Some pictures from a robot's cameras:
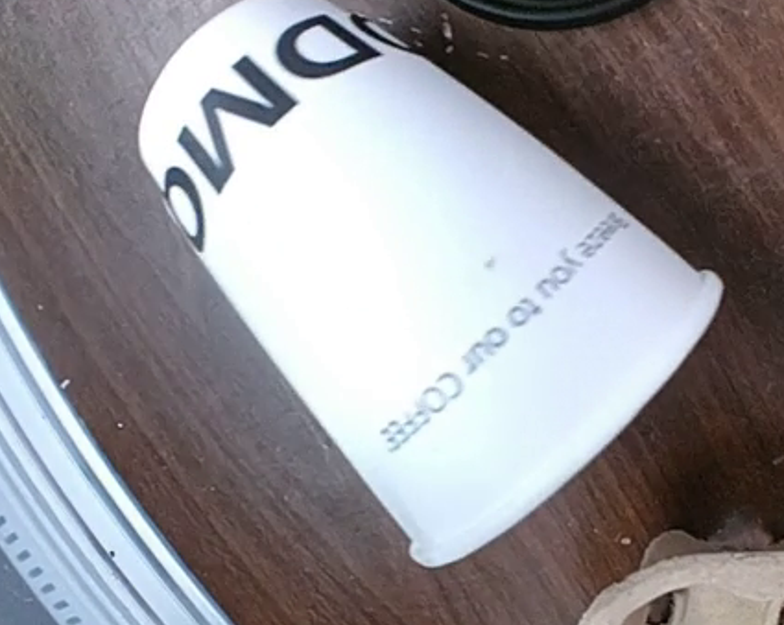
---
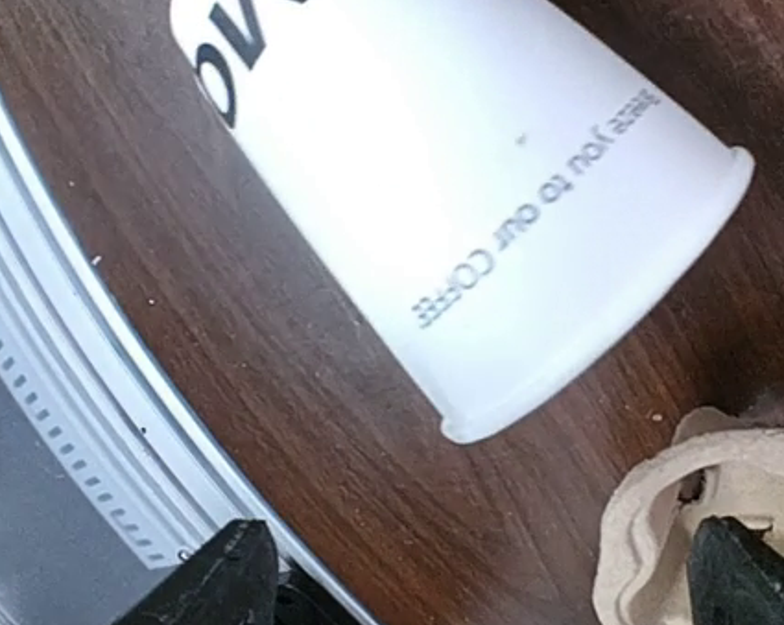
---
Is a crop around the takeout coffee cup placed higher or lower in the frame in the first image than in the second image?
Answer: lower
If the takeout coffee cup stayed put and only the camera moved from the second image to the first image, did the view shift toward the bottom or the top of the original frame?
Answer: the top
